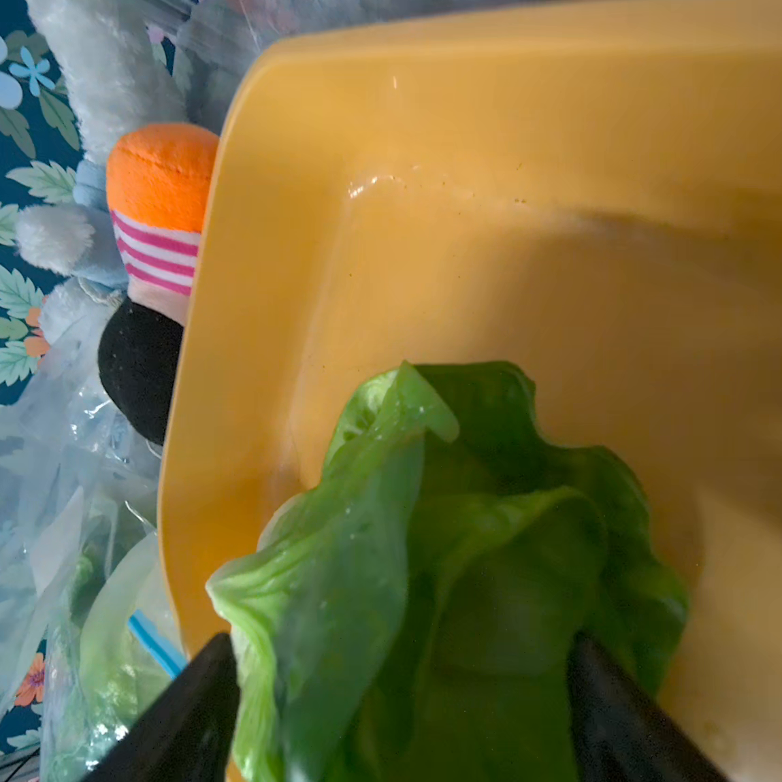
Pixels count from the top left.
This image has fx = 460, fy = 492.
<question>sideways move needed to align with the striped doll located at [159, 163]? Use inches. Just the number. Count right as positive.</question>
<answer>-4.3</answer>
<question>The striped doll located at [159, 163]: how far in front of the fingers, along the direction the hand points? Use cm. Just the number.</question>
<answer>17.4</answer>
